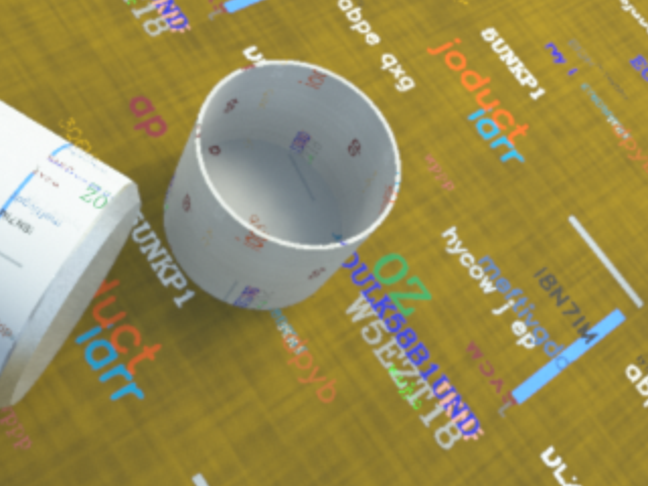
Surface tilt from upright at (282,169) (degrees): 90°
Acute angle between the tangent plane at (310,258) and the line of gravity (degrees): 1°
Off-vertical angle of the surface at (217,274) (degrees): 1°
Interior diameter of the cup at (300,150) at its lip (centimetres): 6.4 cm
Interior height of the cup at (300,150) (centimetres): 5.0 cm
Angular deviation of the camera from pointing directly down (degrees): 31°
